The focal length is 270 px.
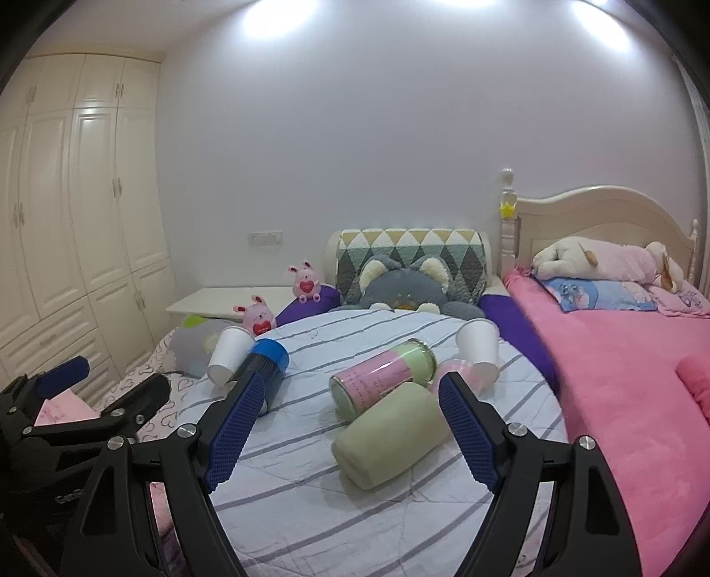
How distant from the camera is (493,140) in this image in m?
0.97

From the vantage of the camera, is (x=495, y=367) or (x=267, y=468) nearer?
(x=267, y=468)

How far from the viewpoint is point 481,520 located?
168 mm

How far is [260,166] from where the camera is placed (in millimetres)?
1330

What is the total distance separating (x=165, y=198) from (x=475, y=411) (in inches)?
87.38

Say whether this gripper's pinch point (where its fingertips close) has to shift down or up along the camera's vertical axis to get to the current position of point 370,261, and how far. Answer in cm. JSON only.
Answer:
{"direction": "up", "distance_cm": 21.6}

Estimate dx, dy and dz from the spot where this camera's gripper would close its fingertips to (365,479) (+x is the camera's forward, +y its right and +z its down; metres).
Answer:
(0.083, 0.013, 0.122)

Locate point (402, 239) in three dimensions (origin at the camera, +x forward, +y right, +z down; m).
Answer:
(1.191, 0.237, -0.292)

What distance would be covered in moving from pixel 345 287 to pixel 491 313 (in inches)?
24.79

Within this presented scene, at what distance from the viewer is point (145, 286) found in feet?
5.16

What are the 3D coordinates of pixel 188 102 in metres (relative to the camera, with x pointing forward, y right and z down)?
(1.249, -1.110, -1.389)

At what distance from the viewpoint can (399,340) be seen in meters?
0.49

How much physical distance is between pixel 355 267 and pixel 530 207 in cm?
88.3

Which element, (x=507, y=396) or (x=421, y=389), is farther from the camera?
(x=507, y=396)

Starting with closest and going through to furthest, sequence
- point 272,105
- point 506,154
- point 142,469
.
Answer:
point 142,469, point 506,154, point 272,105

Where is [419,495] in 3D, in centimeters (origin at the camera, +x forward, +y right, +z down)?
(21.1, 6.7, 18.4)

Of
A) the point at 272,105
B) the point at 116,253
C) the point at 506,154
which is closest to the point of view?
the point at 506,154

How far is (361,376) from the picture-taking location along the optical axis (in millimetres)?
312

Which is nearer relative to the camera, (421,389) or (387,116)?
(421,389)

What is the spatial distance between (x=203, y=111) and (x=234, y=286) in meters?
1.23

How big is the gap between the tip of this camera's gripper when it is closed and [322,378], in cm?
29.1

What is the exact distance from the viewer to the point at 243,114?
122.1cm

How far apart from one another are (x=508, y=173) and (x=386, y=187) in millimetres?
597

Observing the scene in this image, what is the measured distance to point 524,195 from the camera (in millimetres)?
1038

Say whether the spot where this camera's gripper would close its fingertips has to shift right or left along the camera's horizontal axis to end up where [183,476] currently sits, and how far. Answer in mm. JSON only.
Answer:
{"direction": "left", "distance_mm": 46}

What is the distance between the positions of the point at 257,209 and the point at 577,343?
1616 mm

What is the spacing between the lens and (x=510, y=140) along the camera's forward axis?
94.9cm
